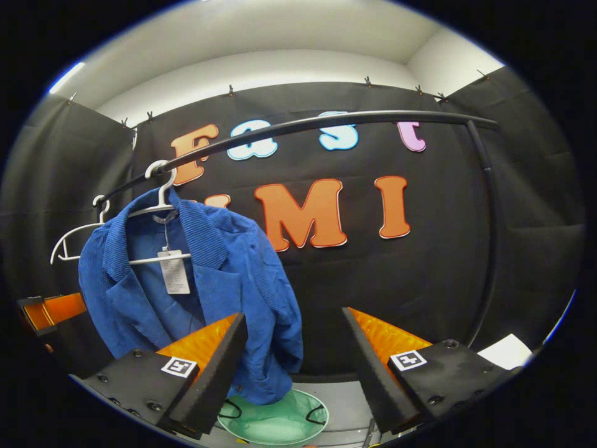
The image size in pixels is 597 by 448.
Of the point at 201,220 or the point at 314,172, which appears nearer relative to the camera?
the point at 201,220

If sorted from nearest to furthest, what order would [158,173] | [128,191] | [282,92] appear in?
[158,173] → [128,191] → [282,92]

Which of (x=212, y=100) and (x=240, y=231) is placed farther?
(x=212, y=100)

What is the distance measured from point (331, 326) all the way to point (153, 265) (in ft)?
2.903

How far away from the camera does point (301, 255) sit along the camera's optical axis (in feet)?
2.744

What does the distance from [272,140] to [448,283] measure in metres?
1.236

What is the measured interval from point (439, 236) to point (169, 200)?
3.577ft

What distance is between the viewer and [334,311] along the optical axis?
865 mm

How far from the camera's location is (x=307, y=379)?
0.941 m

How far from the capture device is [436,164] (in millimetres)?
816

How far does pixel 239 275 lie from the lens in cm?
33.1

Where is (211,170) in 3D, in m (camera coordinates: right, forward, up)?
(-0.388, 0.811, 0.276)

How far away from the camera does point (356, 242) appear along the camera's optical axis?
0.836 m

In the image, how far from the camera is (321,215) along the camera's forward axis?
0.822 meters

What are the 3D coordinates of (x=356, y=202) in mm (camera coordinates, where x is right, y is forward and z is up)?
(250, 825, 105)

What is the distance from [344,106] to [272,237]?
0.827m

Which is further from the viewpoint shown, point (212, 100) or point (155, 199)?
point (212, 100)

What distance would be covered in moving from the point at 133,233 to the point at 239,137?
0.886 ft

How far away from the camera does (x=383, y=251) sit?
836mm

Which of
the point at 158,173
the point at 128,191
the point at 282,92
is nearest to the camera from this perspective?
the point at 158,173

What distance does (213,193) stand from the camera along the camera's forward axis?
0.812 meters

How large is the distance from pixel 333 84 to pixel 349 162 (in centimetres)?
58.1

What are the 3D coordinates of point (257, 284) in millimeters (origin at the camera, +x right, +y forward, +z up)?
(-73, 337, -122)
